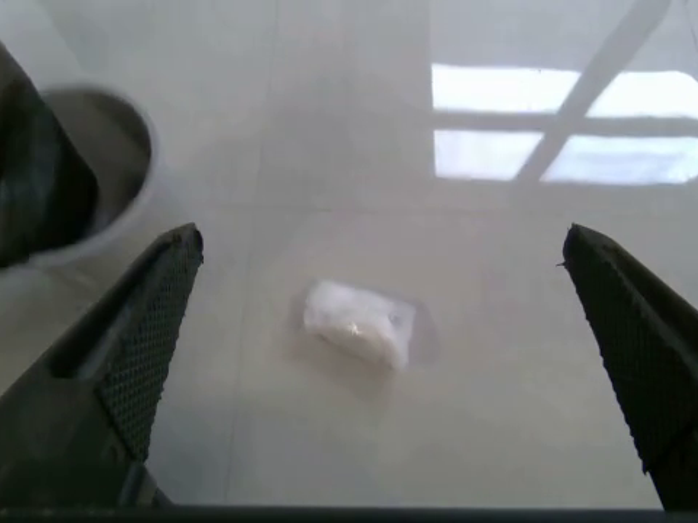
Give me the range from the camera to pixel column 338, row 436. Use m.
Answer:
Pixel column 338, row 436 sits about 0.701 m away.
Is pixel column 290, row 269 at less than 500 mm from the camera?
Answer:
no
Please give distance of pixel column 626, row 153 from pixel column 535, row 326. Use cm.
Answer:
Just about 40.8 cm.
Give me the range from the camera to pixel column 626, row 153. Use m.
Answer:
The camera is 0.897 m from pixel column 626, row 153.
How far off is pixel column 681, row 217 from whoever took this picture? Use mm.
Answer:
Close to 850 mm.
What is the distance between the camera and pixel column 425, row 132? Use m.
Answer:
0.891 m.
